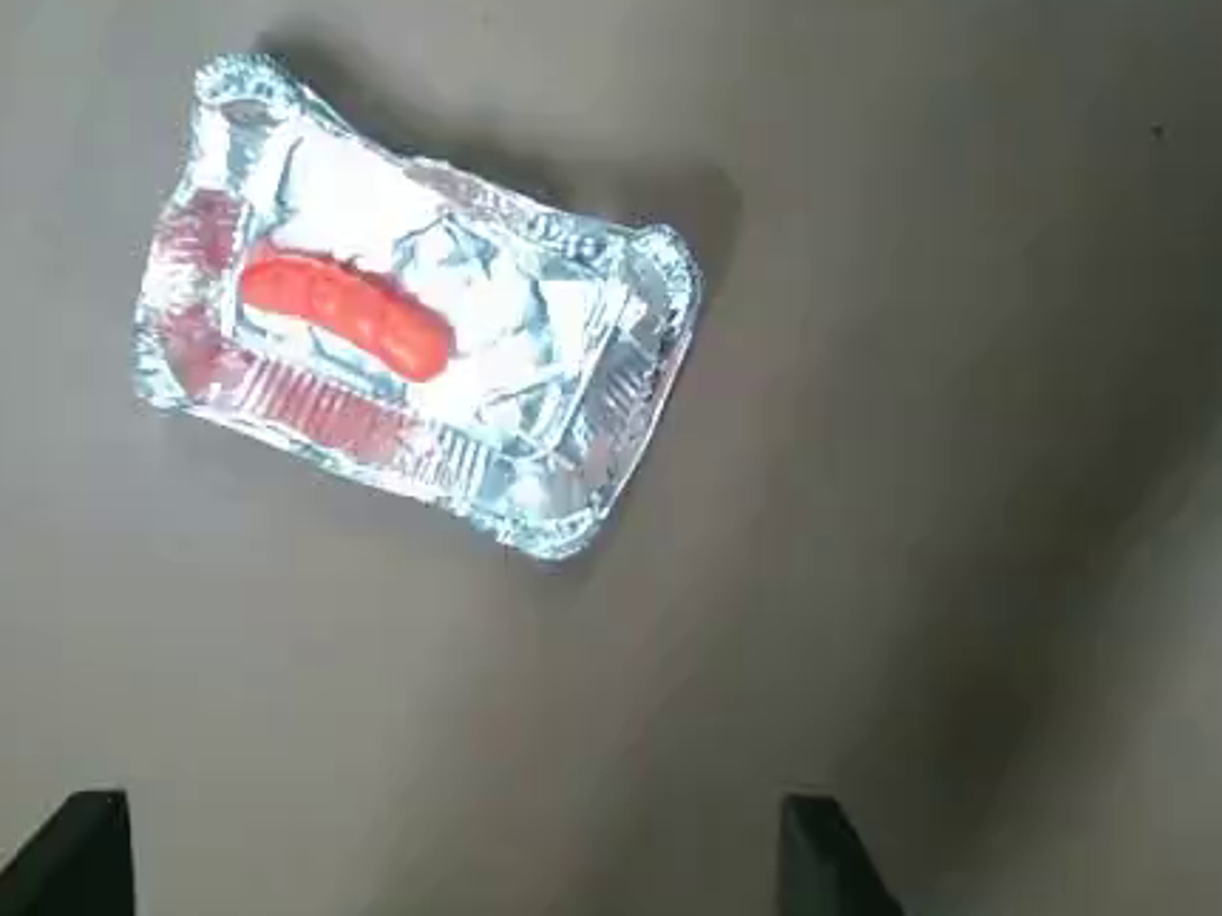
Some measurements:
**Is the breadth of the aluminum foil pan at pixel (x=455, y=341) smaller than 60 mm?**
no

**The aluminum foil pan at pixel (x=455, y=341): how long in millimeters?**
That's around 227 mm.

**Tell me the distance from the camera to the sausage at pixel (x=304, y=285). Give it in millimeters.**
494 mm.

**Please tell me the depth of the aluminum foil pan at pixel (x=455, y=341) as seen from the camera. Give it in millimeters.**
Maybe 507 mm.

